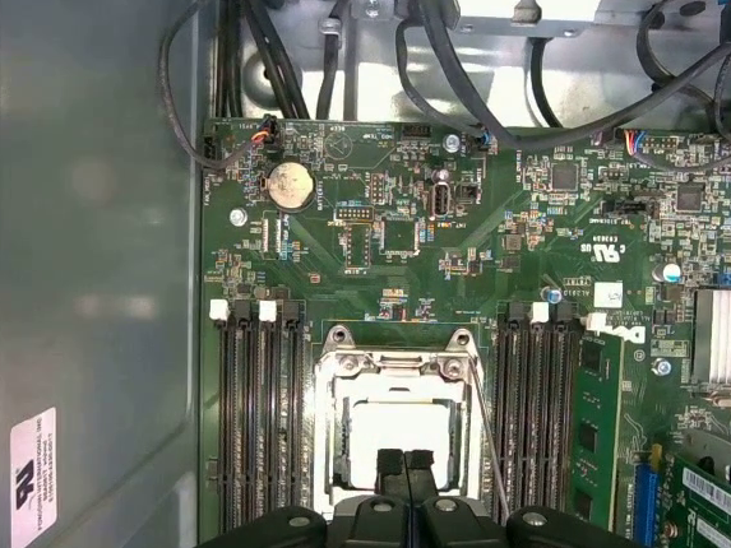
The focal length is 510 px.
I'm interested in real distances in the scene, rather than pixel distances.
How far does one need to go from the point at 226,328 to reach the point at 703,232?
220 mm

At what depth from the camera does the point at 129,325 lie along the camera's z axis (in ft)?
0.55

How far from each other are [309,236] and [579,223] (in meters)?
0.12

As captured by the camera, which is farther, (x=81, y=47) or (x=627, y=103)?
(x=627, y=103)

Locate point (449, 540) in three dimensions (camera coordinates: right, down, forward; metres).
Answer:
(0.016, 0.051, 0.095)

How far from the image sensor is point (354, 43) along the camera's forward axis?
239 millimetres

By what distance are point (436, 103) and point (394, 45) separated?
34 millimetres

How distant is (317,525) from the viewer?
10.6cm

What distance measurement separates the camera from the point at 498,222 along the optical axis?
227mm

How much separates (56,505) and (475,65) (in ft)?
0.76

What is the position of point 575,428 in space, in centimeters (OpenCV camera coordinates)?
(9.3, 6.8, 21.9)

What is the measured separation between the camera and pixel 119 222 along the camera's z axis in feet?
0.52

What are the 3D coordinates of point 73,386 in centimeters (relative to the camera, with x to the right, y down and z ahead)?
(-7.8, 3.0, 13.6)

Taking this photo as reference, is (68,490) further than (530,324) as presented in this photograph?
No

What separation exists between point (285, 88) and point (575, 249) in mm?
152

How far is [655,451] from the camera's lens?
0.726 feet

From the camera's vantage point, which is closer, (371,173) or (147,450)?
(147,450)

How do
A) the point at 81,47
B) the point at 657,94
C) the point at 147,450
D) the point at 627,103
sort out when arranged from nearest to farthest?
the point at 81,47 < the point at 147,450 < the point at 657,94 < the point at 627,103

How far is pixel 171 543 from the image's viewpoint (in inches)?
8.45

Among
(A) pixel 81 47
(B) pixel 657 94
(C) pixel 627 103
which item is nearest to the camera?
(A) pixel 81 47

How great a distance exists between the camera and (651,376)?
9.00 inches

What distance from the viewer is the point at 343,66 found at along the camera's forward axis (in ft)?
0.79

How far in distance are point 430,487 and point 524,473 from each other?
12.1 centimetres
